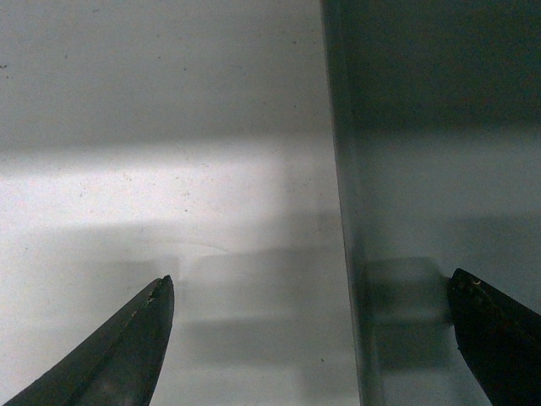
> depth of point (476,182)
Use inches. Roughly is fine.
Estimated at 4in.
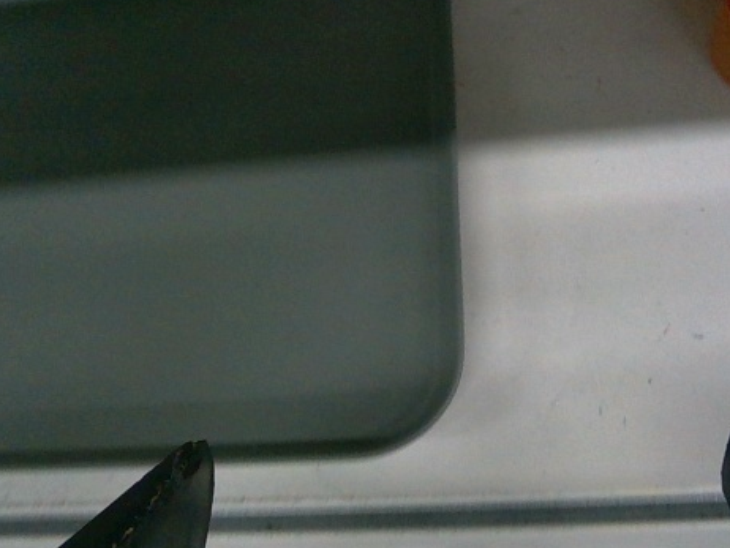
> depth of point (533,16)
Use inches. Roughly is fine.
Estimated at 11in.
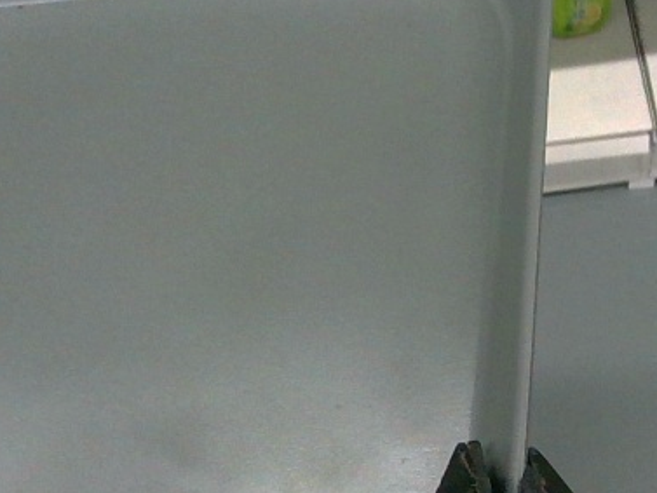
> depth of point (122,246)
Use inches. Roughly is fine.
Estimated at 6in.
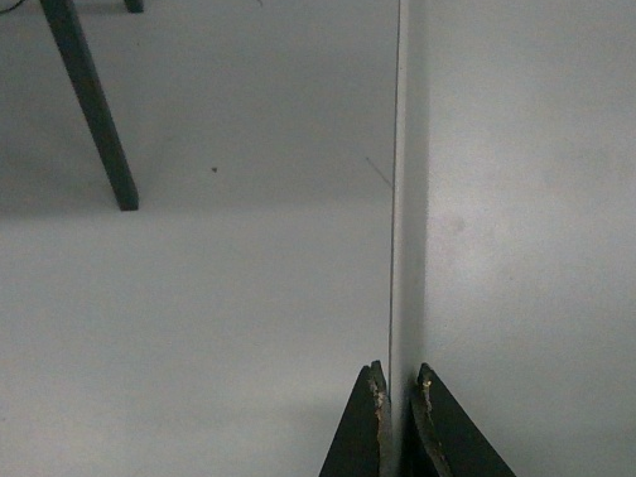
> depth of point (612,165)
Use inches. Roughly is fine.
Estimated at 5in.
